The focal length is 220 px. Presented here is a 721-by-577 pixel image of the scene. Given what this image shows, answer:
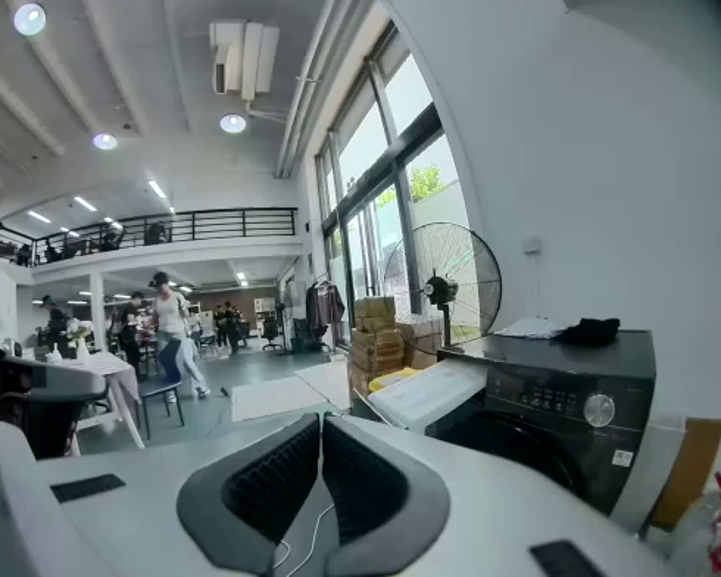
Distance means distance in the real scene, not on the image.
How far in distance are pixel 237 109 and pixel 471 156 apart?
18.227ft

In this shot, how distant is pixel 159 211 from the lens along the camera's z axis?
409.8cm

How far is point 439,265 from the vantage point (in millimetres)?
1377

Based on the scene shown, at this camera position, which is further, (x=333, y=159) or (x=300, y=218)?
(x=300, y=218)

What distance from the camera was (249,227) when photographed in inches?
205.01

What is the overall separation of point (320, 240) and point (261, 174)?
9.084ft

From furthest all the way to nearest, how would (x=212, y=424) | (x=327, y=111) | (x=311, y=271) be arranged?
(x=311, y=271) → (x=327, y=111) → (x=212, y=424)

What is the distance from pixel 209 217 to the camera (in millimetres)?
4673

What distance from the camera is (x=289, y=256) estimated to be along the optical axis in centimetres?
633.0

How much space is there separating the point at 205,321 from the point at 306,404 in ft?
16.525

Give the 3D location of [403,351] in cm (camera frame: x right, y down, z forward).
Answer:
(35.8, 50.1, 176.2)

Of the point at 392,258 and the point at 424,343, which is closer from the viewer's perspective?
the point at 424,343

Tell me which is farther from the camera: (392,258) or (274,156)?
(274,156)

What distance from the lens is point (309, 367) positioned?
11.367 ft

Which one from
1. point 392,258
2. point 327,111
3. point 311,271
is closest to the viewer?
point 392,258

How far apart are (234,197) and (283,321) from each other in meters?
3.564

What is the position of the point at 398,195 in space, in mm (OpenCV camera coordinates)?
(468, -1120, 2601)

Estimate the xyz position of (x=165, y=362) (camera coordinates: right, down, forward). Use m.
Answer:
(-1.800, 0.688, 1.518)

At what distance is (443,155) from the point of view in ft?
6.549

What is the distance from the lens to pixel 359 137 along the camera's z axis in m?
3.336

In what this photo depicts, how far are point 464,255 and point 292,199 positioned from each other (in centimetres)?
567.0

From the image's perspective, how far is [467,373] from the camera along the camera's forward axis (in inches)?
23.95

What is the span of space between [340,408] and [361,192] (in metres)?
2.926
